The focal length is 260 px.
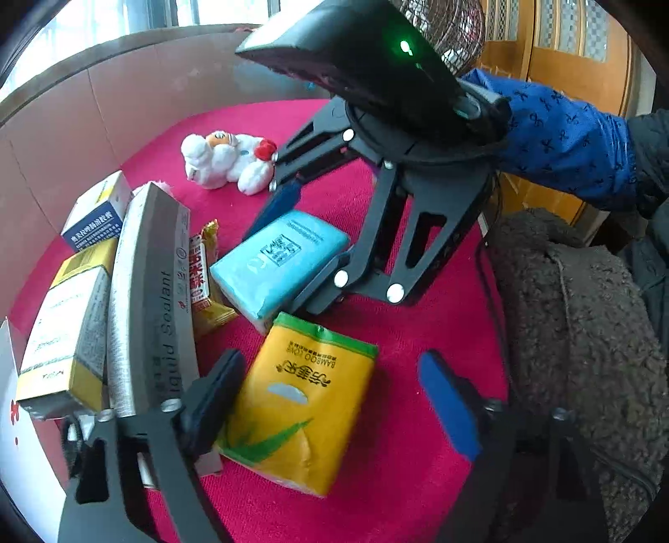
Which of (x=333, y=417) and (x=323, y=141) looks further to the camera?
(x=323, y=141)

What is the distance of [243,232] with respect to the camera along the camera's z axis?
20.4 centimetres

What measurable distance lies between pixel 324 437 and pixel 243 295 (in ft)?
0.277

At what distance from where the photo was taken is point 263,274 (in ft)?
0.467

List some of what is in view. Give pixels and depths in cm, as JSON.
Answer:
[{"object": "red tablecloth", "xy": [418, 334], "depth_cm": 14.5}, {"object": "yellow tissue pack", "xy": [301, 397], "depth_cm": 10.3}]

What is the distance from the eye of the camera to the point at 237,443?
0.287 feet

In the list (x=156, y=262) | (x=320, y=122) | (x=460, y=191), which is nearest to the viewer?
(x=460, y=191)

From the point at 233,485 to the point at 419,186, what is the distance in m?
0.174

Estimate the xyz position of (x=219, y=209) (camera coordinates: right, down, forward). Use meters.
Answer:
(-0.110, -0.071, 0.227)

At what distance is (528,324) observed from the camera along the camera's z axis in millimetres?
130

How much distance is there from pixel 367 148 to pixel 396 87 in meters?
0.047

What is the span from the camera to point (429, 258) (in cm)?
9.7

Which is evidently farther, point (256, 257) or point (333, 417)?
point (256, 257)

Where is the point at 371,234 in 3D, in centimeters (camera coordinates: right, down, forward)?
(1.7, -2.1, 11.2)

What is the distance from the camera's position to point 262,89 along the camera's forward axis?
805 mm

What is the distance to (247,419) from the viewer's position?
9.4 centimetres

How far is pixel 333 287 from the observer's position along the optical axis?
0.132 m

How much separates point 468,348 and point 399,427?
0.064 meters
